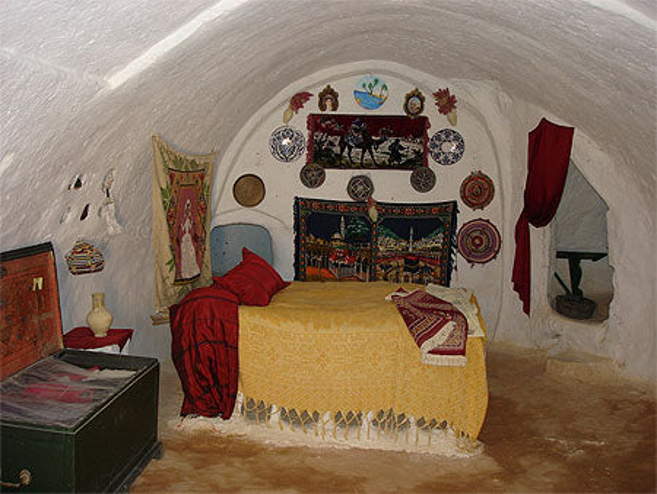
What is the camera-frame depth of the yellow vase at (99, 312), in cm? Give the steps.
Opposite edges: (104, 294), (94, 335)
Real size across the line of sight: about 30.8 cm
Size in pixels = sqrt((104 - 94)^2 + (335 - 294)^2) = 42 px
Focal length: about 580 px
Distance = focal length * real size / size in pixels = 580 * 30.8 / 42 = 425.3 cm
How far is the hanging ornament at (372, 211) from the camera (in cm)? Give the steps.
Opposite edges: (370, 196), (374, 223)
Real size across the line of sight: about 33.7 cm
Size in pixels = sqrt((374 - 370)^2 + (223 - 196)^2) = 27 px
Distance = focal length * real size / size in pixels = 580 * 33.7 / 27 = 723.9 cm
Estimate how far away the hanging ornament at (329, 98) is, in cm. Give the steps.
Opposite edges: (328, 84), (328, 111)
Real size across the line of sight: about 33.0 cm
Size in pixels = 111 - 84 = 27 px
Distance = focal length * real size / size in pixels = 580 * 33.0 / 27 = 708.9 cm
